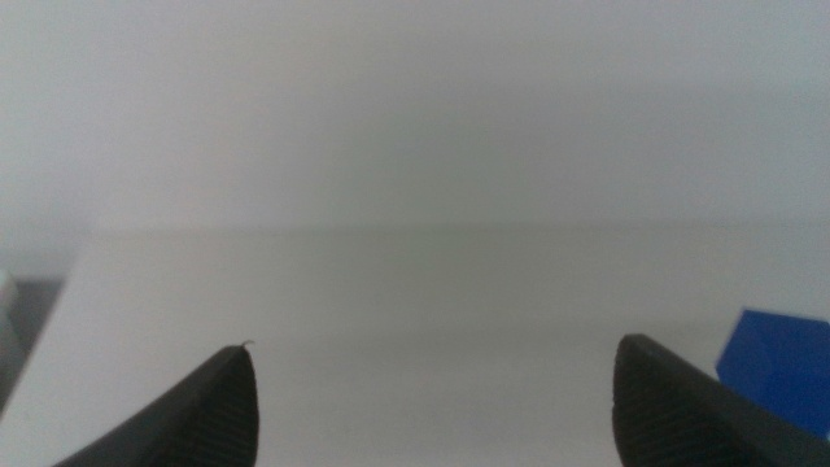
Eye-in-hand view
The side-to-side move that centers the gripper on the blue cube located at (x=778, y=370) is 0.196 meters right.
In the pointing direction, the distance still to close between the jaws and the blue cube located at (x=778, y=370) is 0.176 meters.
